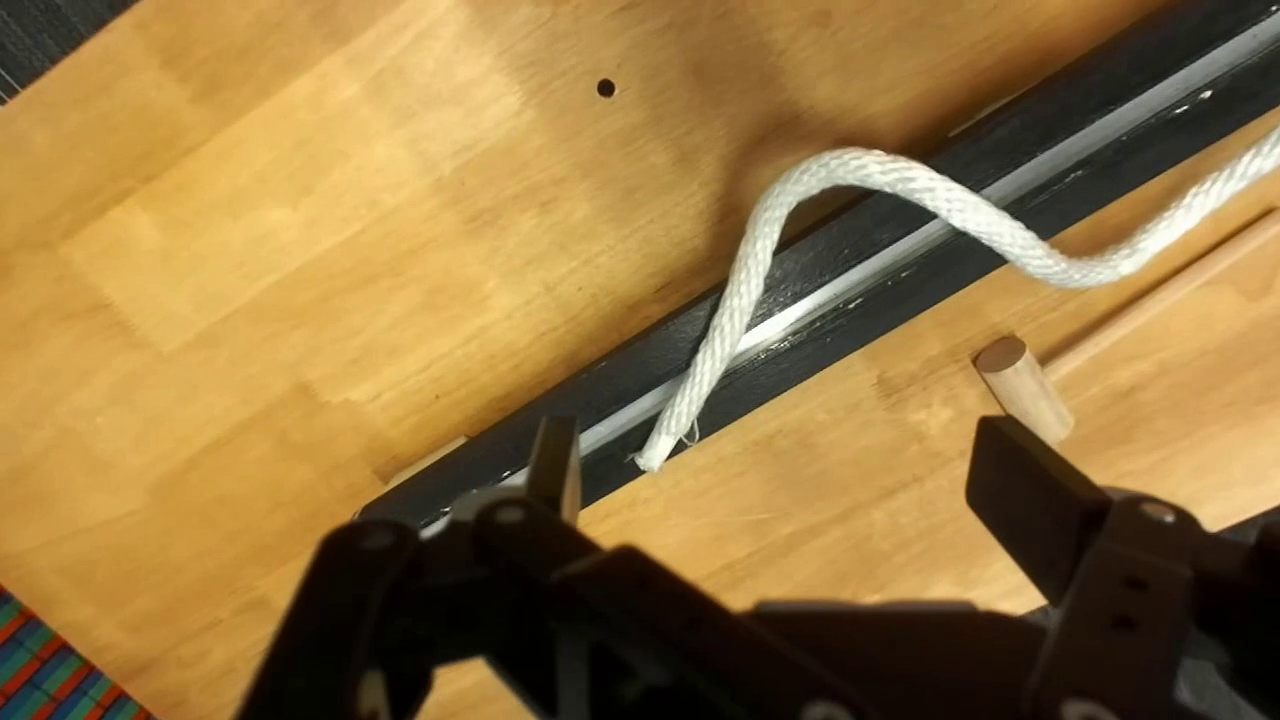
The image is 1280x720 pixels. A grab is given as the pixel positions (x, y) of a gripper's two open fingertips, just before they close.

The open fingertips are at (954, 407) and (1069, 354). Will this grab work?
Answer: Yes

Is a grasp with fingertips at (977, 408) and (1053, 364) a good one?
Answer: Yes

